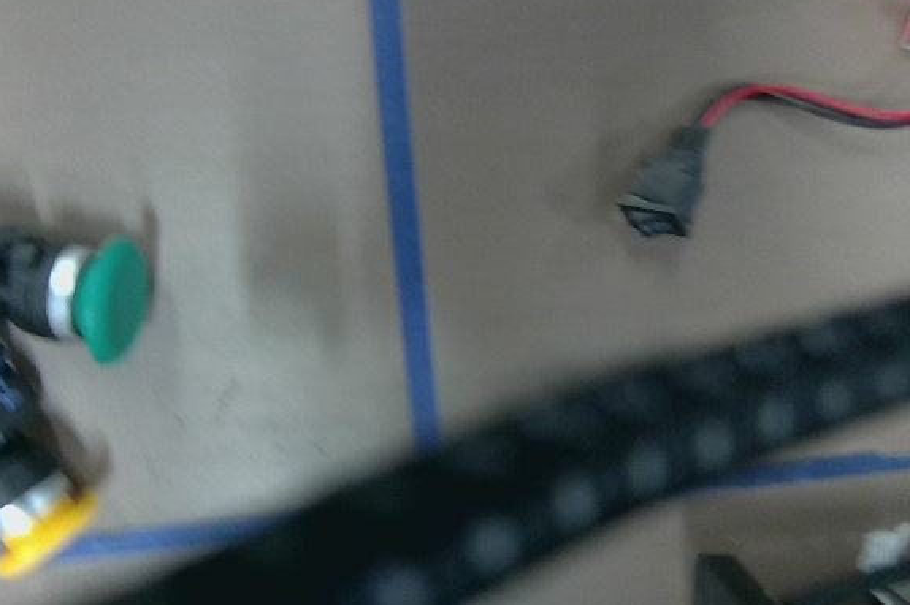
Input: Is the blocky green-capped button left or right of the gripper, and by how much? Reply in plain English.
Output: Compared with the fingertips, the blocky green-capped button sits off to the side by 0.100 meters left.
Input: in my own camera frame should I move up or down so I'm pointing straight at the blocky green-capped button
Reply in plain English.
Output: In the wrist camera frame, the gripper points at the blocky green-capped button by going up.
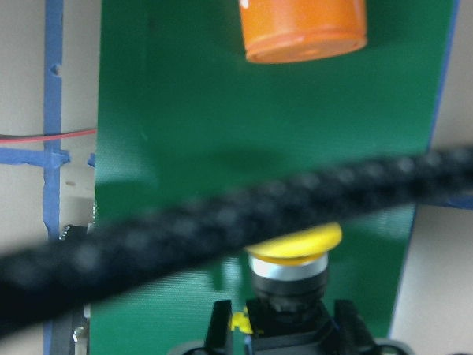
Input: in my own camera frame should I move up or down so I'm pointing straight at the orange cylinder
Reply in plain English.
Output: In the wrist camera frame, the gripper points at the orange cylinder by going up.
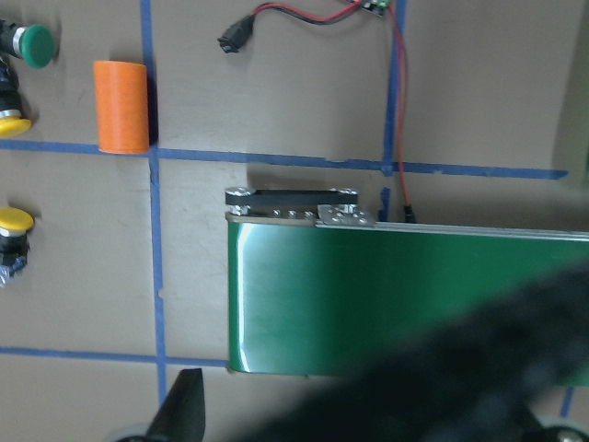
Input: in my own camera frame should I move up or down so I'm pointing straight at the orange cylinder
Reply in plain English.
Output: In the wrist camera frame, the gripper points at the orange cylinder by going up.
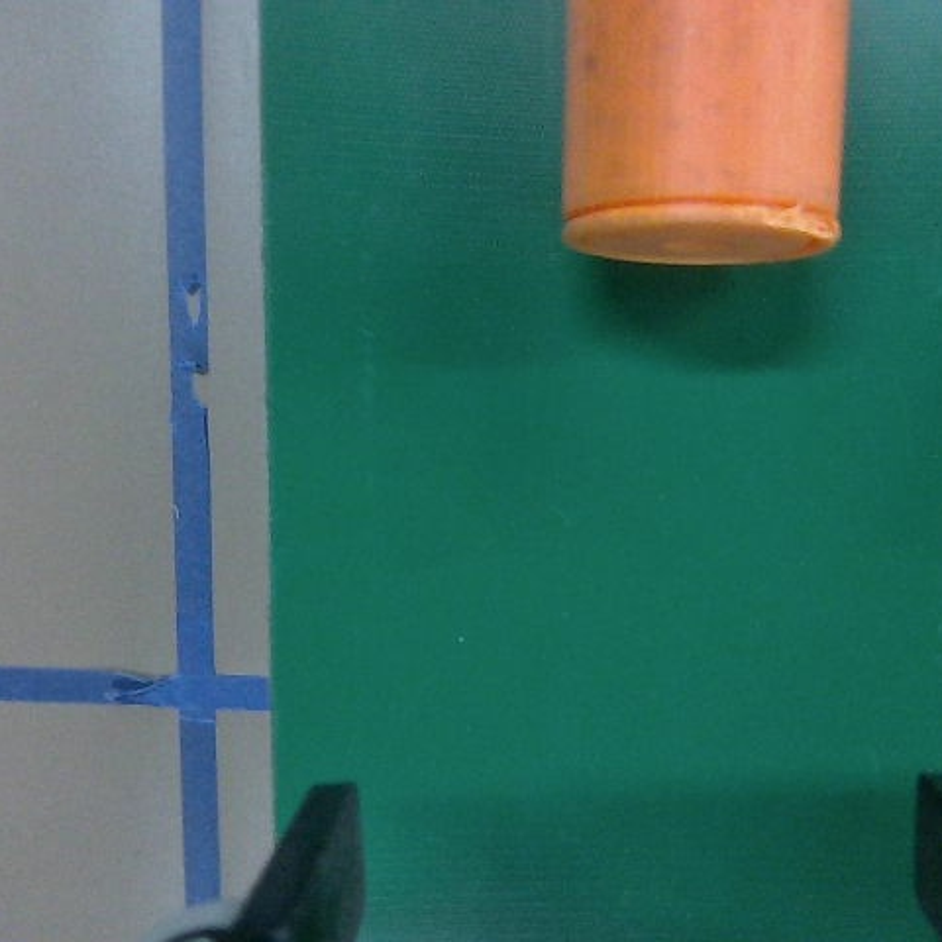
Input: in my own camera frame should I move up or down so I'm pointing straight at the orange cylinder
Reply in plain English.
Output: In the wrist camera frame, the gripper points at the orange cylinder by going up.
